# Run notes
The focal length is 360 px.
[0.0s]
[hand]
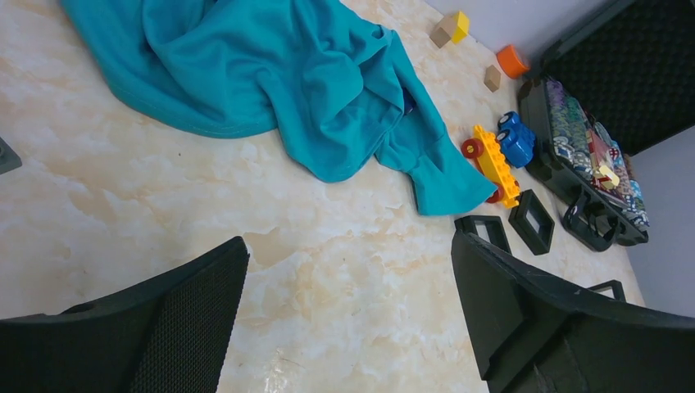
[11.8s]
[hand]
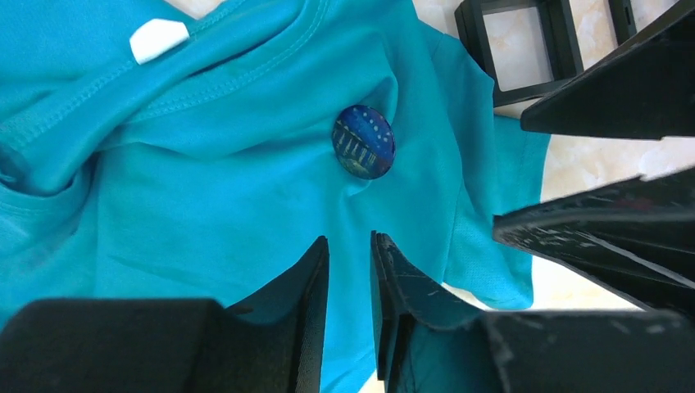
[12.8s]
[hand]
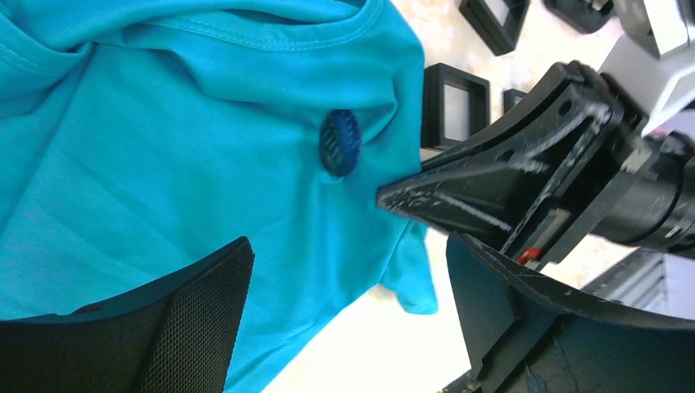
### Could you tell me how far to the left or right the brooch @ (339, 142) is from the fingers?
left: 0.009 m

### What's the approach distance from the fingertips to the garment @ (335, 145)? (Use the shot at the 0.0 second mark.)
around 0.153 m

